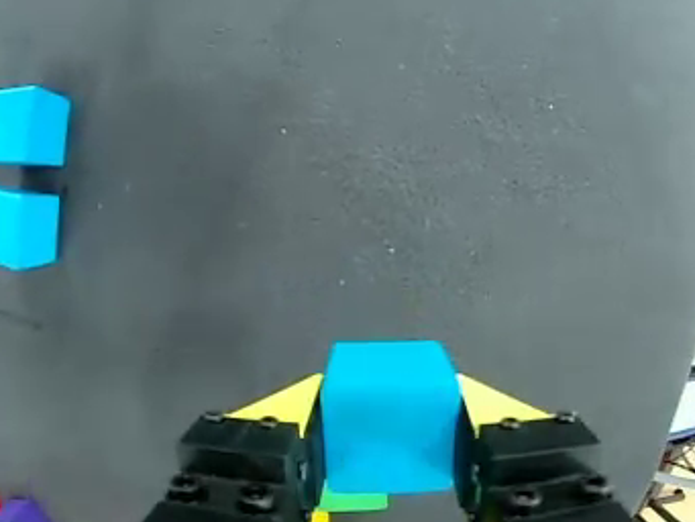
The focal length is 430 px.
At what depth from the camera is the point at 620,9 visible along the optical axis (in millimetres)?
155

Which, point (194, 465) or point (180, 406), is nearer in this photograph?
point (194, 465)

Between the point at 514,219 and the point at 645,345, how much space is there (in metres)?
0.10

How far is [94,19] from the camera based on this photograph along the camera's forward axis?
0.15 metres

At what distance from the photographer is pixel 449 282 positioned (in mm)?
171

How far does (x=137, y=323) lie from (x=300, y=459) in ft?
0.41

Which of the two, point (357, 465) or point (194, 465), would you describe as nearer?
point (194, 465)

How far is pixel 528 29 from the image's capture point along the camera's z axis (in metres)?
0.16

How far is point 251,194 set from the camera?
164 millimetres

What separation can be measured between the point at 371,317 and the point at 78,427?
0.16m

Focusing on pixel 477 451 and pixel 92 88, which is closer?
pixel 477 451

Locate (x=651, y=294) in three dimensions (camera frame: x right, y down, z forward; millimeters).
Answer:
(151, 21, 176)

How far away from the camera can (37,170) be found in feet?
0.52

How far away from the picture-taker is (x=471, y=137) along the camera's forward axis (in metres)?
0.16

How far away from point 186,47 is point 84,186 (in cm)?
7.4

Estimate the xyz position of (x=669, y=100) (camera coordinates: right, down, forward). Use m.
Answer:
(0.164, -0.079, 0.162)

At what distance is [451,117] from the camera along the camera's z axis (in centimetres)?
16.2

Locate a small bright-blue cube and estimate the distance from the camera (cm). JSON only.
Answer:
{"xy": [390, 425], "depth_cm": 9.2}
